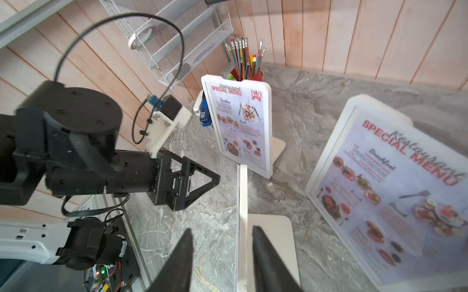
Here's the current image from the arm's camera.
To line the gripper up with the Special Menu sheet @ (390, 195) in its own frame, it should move 187 mm right and 43 mm down.
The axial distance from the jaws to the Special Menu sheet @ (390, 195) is 80 mm.
